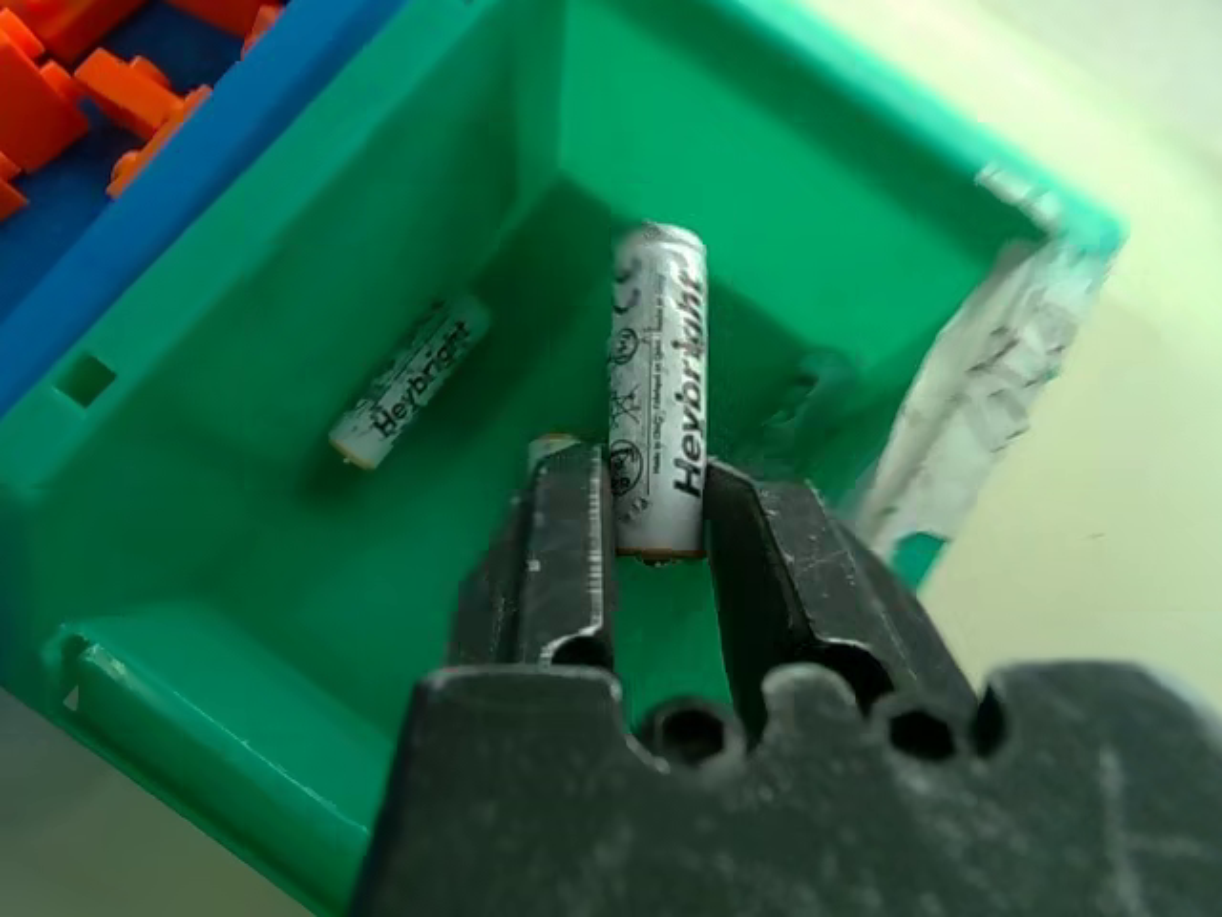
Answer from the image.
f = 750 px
Point to the green bin, then give the depth in m.
Answer: [287, 633], 0.174 metres
Determine the physical width of the battery at [655, 381]. I need it in m. Number only.
Answer: 0.016
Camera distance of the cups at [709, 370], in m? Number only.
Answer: not in view
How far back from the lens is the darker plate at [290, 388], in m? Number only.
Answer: not found
